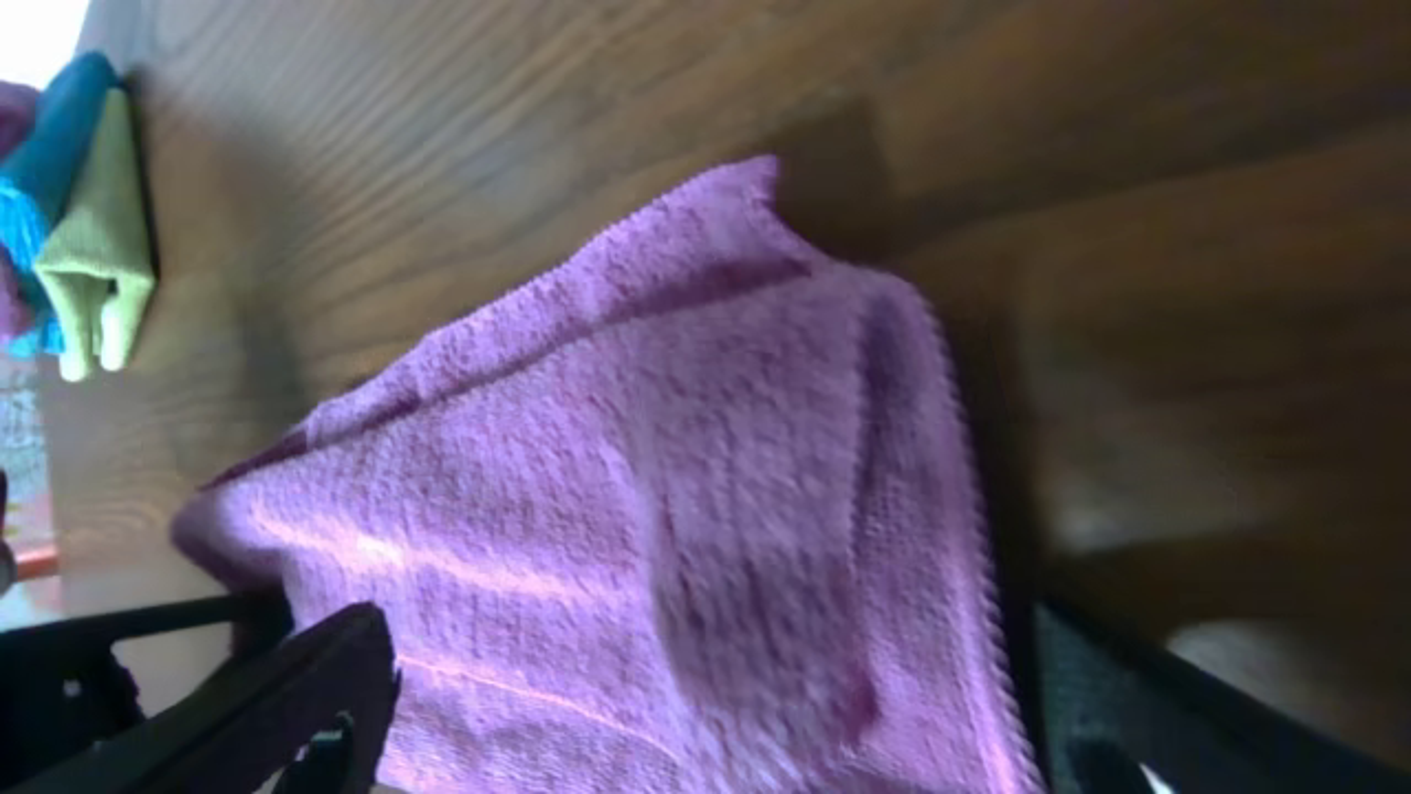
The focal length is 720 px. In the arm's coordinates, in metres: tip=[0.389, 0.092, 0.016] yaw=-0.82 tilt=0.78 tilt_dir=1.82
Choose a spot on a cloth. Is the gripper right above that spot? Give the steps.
Cloth: at (95, 256)
Where the gripper would land: (719, 645)
Offset right in the image ≈ -0.423 m
Offset up in the image ≈ 0.082 m
Image right, in the arm's axes = (cos(yaw), sin(yaw)) = (cos(-0.82), sin(-0.82)) = (0.682, -0.731)
Image up, in the arm's axes = (-sin(yaw), cos(yaw)) = (0.731, 0.682)
Move = offset right * image right + offset up * image up = -0.423 * (0.682, -0.731) + 0.082 * (0.731, 0.682) = (-0.229, 0.365) m
Goal = tip + move = (0.389, 0.092) + (-0.229, 0.365) = (0.160, 0.457) m
Length of the move = sqrt((-0.229)^2 + 0.365^2) = 0.431 m
Lined up (within 0.02 m)? 0.431 >= 0.02, so no
